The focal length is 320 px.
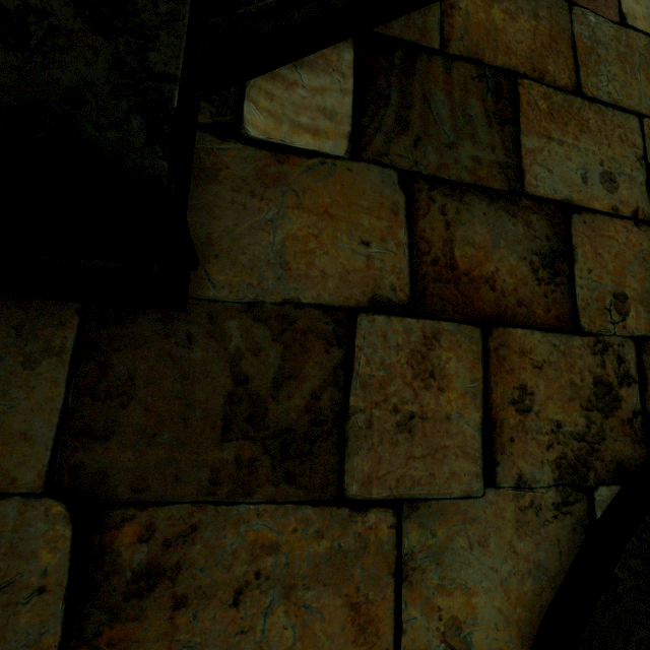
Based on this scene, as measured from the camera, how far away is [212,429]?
106 centimetres

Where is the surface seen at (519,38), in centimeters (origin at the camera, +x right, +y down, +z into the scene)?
(106, -156, 177)

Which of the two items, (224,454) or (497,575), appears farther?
(497,575)

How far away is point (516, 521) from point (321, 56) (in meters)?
2.10

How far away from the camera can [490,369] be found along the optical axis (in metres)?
1.37

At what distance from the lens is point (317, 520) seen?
110 centimetres

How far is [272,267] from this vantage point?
1.21 meters

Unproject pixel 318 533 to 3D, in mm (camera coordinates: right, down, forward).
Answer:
(-22, 702, 1094)

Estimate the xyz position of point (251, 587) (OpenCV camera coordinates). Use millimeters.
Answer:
(-231, 823, 1019)

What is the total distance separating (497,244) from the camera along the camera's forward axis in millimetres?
1492

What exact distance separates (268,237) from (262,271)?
138mm

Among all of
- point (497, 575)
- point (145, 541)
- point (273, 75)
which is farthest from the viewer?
point (273, 75)

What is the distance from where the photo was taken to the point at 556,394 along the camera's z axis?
144 cm

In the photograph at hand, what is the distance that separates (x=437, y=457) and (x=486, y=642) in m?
0.66

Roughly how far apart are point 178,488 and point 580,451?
163 centimetres

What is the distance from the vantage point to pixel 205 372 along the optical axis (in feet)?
3.57

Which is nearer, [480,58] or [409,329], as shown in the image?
[409,329]

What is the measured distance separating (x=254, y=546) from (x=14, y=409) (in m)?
0.82

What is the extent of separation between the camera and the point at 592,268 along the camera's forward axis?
1620mm

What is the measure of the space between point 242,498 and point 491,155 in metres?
1.82

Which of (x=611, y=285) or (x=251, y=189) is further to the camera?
(x=611, y=285)

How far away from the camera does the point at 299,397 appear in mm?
1151

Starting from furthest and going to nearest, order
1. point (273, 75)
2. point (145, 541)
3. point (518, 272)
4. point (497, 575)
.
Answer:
point (518, 272), point (273, 75), point (497, 575), point (145, 541)
